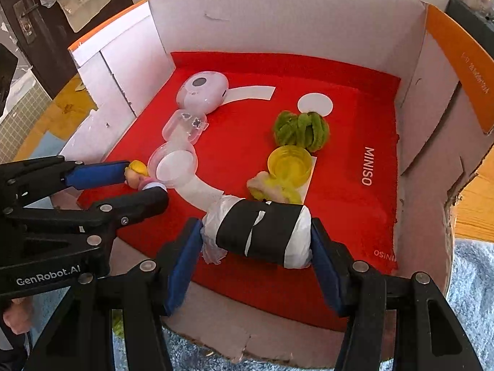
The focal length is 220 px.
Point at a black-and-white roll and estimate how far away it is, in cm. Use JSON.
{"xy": [271, 232], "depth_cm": 10.4}
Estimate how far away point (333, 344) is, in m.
0.079
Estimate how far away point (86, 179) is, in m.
0.135
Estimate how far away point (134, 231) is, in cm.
14.0
